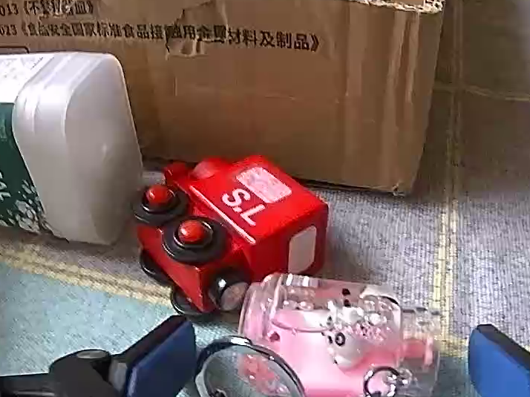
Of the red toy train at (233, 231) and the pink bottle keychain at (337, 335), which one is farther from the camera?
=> I think the red toy train.
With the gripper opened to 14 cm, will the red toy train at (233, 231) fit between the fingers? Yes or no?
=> yes
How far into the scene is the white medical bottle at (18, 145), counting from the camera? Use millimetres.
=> Approximately 163 mm.
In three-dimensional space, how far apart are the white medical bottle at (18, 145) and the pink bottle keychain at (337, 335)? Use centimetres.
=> Straight line: 12.1 cm.
